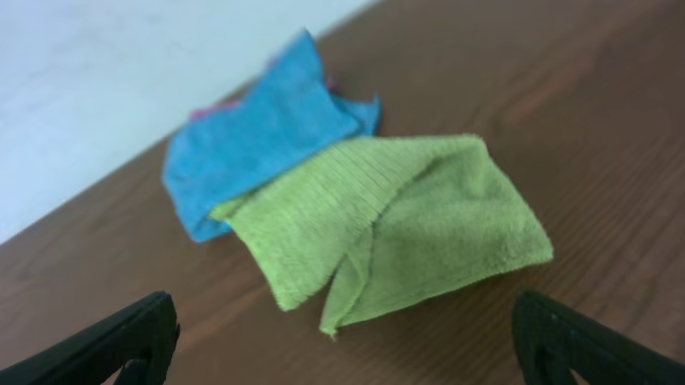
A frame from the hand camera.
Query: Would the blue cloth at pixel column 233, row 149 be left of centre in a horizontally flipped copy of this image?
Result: No
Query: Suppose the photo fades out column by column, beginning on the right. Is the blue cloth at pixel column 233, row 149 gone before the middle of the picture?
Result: No
